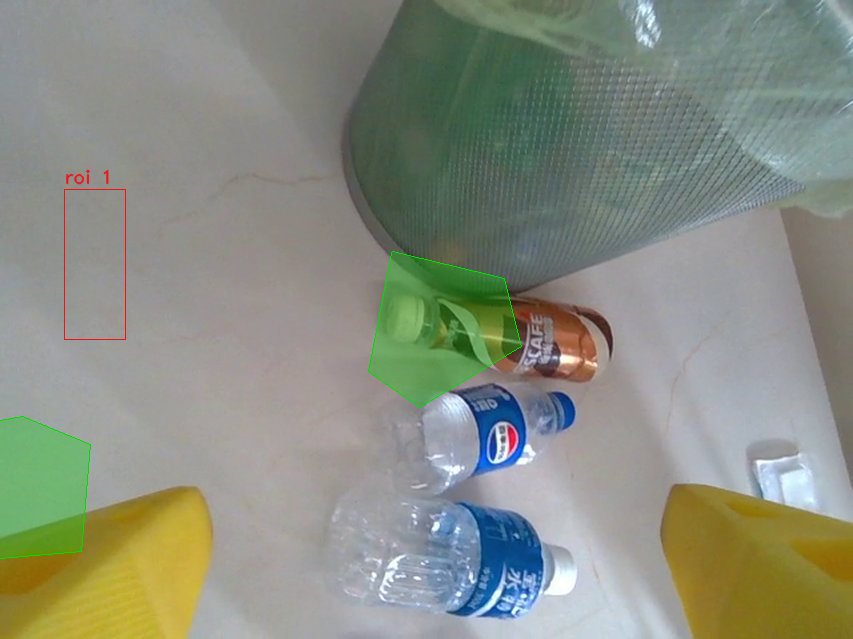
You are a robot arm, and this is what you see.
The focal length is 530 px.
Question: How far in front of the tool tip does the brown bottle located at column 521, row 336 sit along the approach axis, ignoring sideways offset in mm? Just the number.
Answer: 250

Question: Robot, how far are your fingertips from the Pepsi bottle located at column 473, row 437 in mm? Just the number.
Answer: 225

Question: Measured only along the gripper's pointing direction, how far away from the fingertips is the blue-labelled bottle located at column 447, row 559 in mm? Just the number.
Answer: 132

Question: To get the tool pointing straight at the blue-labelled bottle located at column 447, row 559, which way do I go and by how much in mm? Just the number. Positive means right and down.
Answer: (8, 172)

